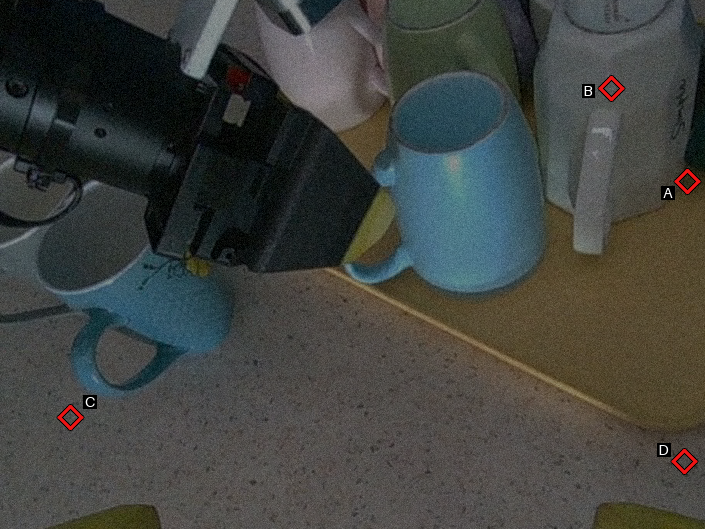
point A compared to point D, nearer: point D
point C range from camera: 393 millimetres
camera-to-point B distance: 288 millimetres
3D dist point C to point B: 374 millimetres
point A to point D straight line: 164 millimetres
